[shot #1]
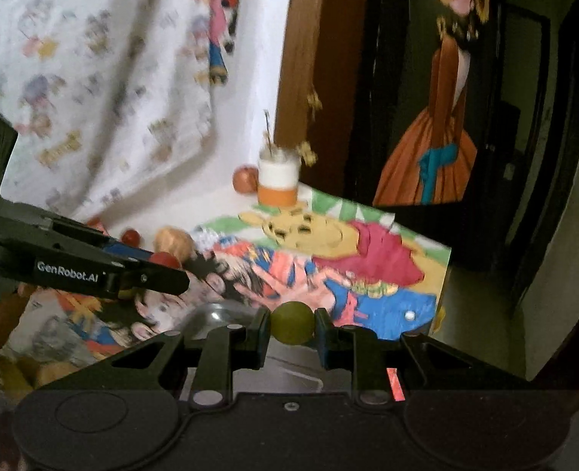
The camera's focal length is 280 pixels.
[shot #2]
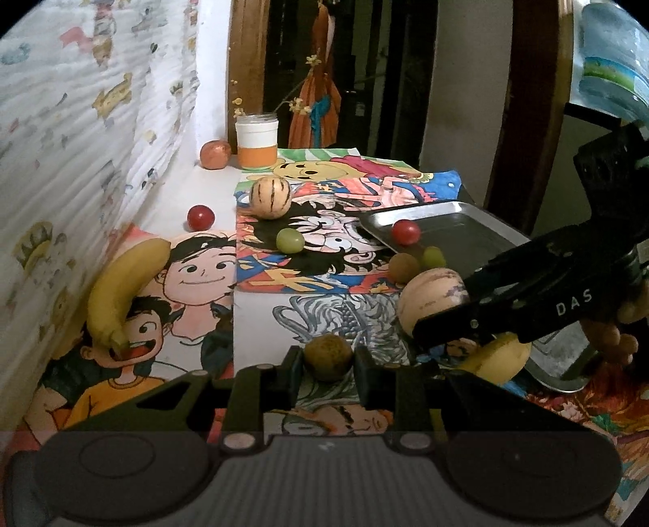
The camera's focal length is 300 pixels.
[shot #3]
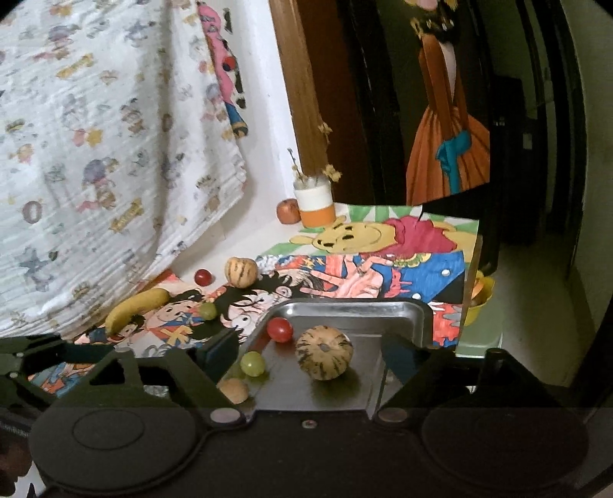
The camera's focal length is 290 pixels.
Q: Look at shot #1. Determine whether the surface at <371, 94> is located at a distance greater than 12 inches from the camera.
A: Yes
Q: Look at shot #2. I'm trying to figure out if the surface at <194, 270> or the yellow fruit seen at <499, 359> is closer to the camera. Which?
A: yellow fruit seen at <499, 359>
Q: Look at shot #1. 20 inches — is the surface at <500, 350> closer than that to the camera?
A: No
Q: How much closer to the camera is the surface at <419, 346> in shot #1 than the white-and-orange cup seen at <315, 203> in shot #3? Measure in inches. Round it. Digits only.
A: 21
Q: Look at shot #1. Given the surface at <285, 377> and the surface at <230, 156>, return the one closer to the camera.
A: surface at <285, 377>
